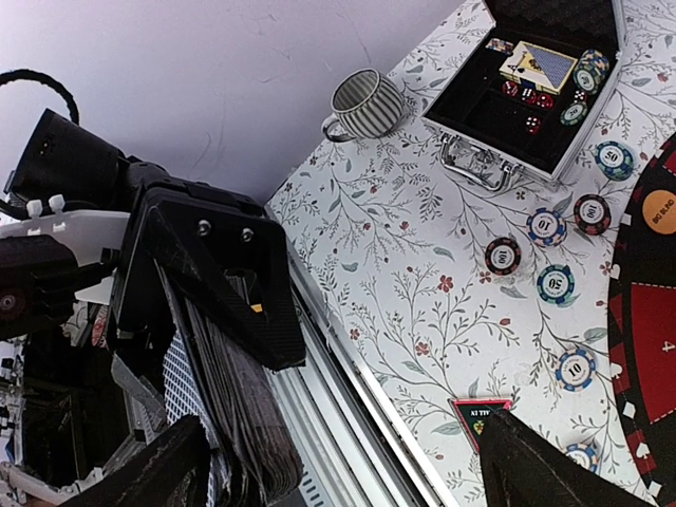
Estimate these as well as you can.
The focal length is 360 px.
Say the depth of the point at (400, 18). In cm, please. 56.6 centimeters
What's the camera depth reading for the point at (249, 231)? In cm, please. 15.2 centimeters
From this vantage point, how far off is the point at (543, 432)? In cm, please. 27.2 centimeters
